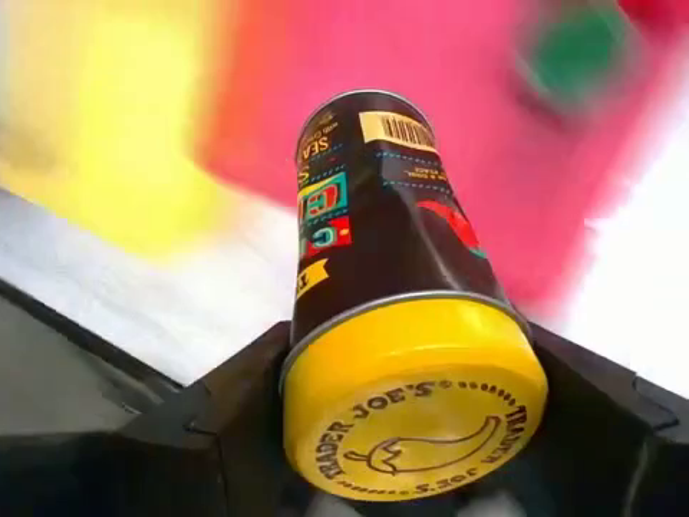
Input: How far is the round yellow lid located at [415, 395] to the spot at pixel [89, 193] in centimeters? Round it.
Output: 46
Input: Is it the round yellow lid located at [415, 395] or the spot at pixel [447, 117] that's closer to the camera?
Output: round yellow lid located at [415, 395]
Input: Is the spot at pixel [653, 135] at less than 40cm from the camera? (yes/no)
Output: yes
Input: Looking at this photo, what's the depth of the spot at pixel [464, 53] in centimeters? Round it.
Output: 31
